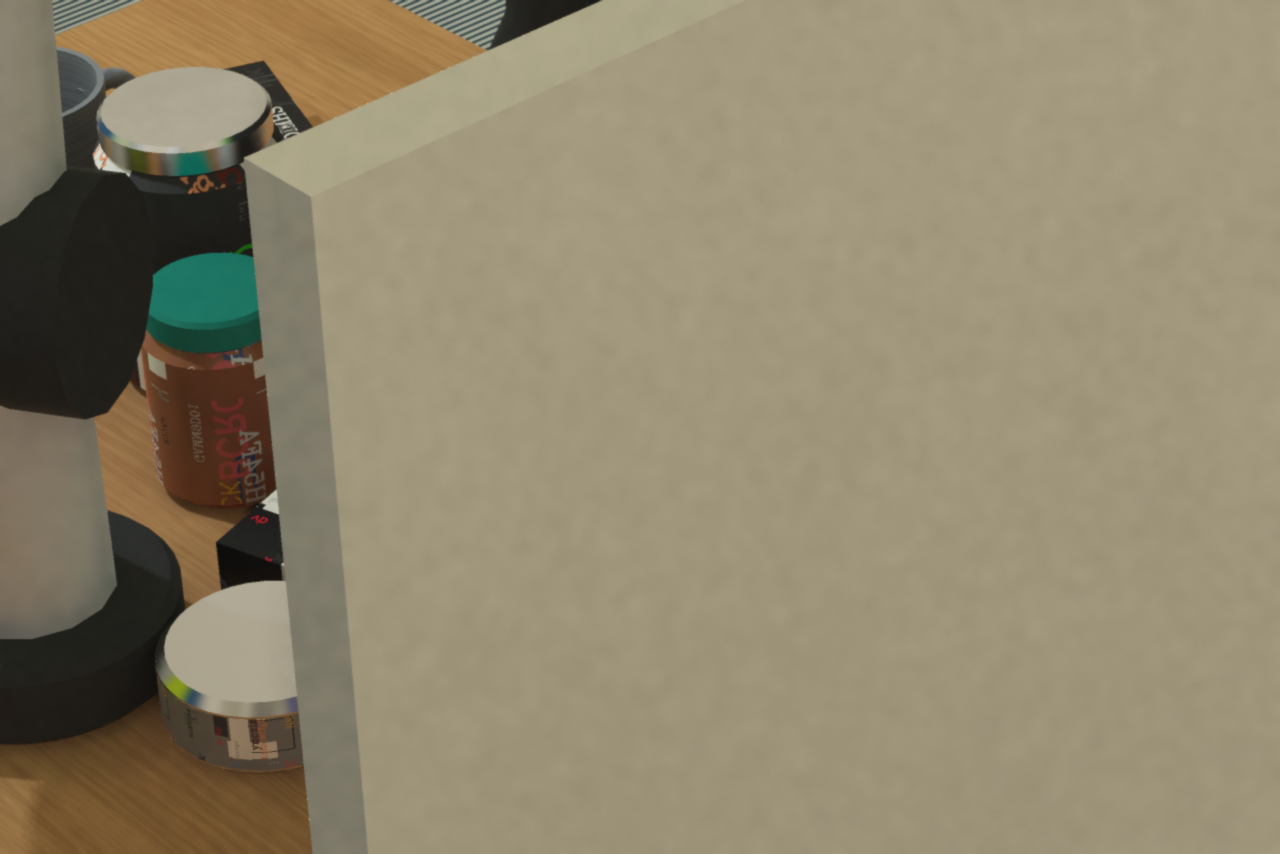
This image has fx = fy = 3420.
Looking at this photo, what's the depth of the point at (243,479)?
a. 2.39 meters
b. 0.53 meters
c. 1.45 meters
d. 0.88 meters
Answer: c.
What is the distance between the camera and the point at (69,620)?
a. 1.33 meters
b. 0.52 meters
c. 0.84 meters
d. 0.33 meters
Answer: a.
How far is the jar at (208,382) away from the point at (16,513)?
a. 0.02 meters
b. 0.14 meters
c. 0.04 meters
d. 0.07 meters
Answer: b.
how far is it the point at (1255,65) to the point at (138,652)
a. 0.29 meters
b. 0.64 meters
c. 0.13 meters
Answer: b.
